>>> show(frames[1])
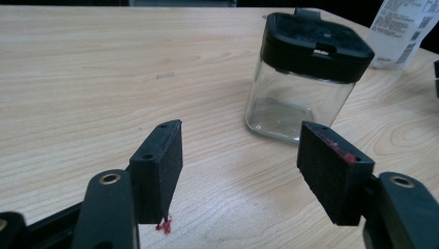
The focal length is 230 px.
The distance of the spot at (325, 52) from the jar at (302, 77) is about 2.2 cm.
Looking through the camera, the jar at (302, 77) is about 16.2 cm away.
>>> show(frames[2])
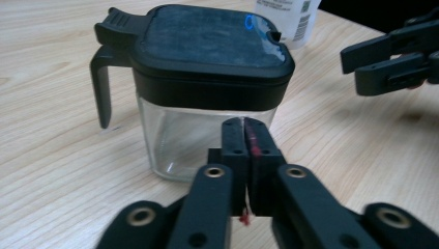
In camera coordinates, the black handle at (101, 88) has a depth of 12.5 cm.
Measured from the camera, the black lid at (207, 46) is 10.2 cm away.
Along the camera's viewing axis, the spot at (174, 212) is 6.4 cm out.
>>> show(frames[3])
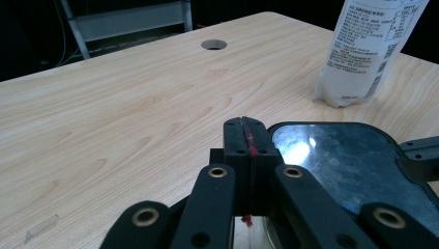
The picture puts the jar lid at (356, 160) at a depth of 9.5 cm.
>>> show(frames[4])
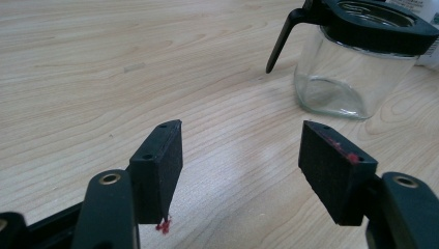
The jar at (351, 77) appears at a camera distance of 17.7 cm.
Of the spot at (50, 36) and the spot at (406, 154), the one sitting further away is the spot at (50, 36).
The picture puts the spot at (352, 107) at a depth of 19.5 cm.
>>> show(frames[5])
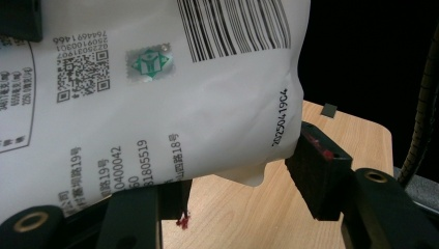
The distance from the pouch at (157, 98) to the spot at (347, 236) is 6.8 cm.
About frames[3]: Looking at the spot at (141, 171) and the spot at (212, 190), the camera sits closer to the spot at (212, 190).
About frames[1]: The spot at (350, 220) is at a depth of 7.2 cm.
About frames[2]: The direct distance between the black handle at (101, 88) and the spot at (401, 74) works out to 20.5 cm.
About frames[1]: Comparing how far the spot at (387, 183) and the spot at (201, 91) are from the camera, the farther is the spot at (201, 91).
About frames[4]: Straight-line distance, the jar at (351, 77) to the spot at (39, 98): 25.3 cm.
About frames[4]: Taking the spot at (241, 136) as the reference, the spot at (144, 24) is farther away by 12.4 cm.
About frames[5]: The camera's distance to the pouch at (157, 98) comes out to 5.6 cm.
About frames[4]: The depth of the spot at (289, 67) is 26.3 cm.
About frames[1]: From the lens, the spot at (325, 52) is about 15.0 cm away.
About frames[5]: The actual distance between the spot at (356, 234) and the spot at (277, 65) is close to 5.3 cm.
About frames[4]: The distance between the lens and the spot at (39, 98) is 18.2 cm.
